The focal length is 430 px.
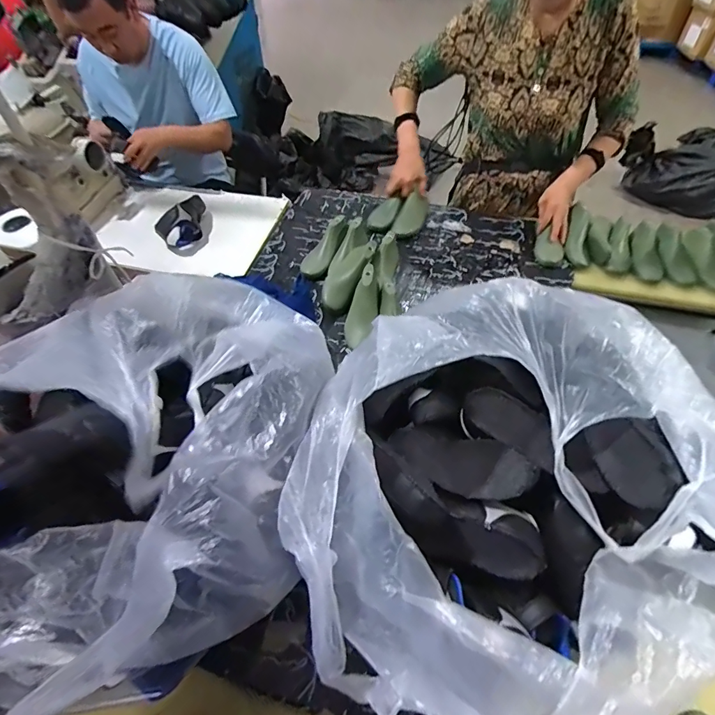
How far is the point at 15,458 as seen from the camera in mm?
305

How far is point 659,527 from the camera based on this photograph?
0.416 metres

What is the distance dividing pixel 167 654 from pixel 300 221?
1035 millimetres

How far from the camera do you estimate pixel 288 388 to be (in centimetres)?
43.0

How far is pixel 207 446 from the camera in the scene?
0.407 meters

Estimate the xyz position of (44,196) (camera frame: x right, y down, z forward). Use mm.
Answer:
(-467, -240, 637)

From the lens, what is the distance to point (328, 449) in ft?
1.432

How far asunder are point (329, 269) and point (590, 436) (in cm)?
71.9

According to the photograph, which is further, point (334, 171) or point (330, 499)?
point (334, 171)

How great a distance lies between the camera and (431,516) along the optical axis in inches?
17.28

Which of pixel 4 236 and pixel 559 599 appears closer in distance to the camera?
pixel 559 599

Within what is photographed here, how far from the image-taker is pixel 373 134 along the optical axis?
2488 mm

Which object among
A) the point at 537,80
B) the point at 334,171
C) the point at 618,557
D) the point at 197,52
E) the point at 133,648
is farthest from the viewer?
the point at 334,171

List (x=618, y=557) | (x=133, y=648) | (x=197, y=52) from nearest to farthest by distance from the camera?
1. (x=133, y=648)
2. (x=618, y=557)
3. (x=197, y=52)

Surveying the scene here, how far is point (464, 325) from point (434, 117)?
90.0 cm

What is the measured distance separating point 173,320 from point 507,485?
16.07 inches

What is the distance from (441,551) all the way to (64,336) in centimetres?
54.2

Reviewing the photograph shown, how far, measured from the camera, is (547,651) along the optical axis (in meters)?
0.361

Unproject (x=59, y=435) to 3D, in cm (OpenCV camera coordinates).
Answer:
(-23.5, 6.2, 33.6)

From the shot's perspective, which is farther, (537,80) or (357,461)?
(537,80)

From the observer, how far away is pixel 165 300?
489 mm

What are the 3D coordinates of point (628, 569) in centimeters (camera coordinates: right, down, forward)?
(27.6, 21.6, 43.5)

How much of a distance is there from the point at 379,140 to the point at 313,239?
1.682 m
